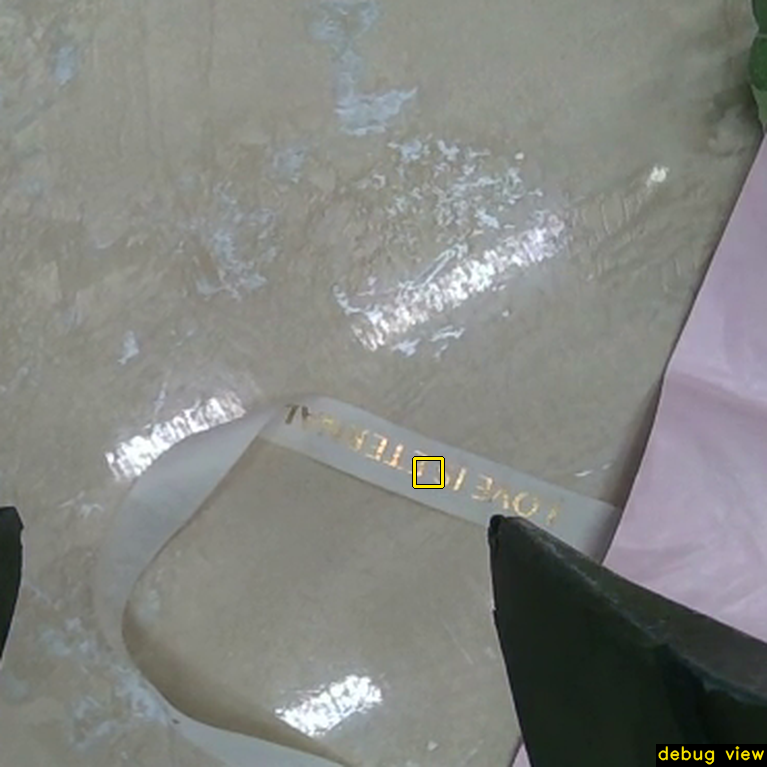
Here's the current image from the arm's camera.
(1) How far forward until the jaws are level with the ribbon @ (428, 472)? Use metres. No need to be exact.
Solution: 0.11
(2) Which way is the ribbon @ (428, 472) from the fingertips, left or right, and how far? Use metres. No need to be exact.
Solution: right 0.06
